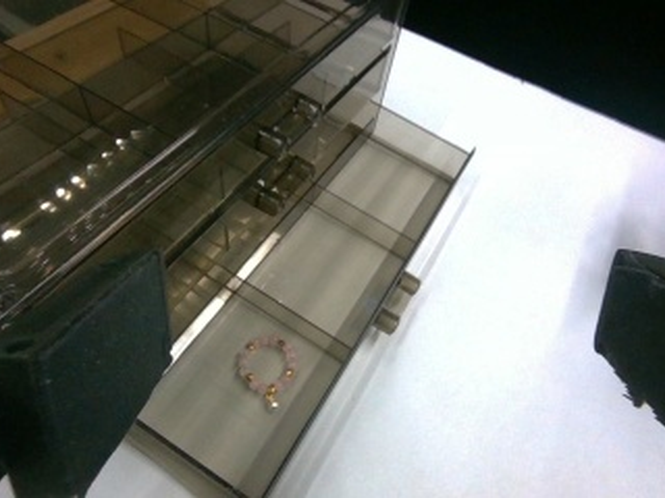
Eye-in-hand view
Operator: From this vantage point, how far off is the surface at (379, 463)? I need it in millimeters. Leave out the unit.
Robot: 192
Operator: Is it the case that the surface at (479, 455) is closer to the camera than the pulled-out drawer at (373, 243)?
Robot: Yep.
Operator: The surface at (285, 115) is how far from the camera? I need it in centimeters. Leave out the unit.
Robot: 17.6
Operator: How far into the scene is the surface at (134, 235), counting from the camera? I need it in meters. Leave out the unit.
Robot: 0.130
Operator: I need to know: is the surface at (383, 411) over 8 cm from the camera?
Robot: Yep.
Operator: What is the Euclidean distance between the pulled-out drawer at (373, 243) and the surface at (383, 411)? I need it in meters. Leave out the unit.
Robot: 0.092
